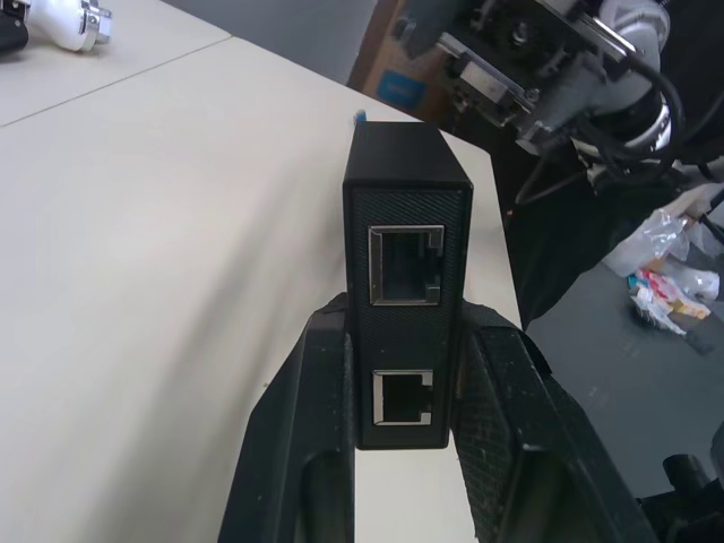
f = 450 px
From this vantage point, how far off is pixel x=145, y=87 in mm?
393 mm

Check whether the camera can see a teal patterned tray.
no

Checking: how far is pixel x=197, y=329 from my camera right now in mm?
231 mm

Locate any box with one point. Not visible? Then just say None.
x=406, y=216

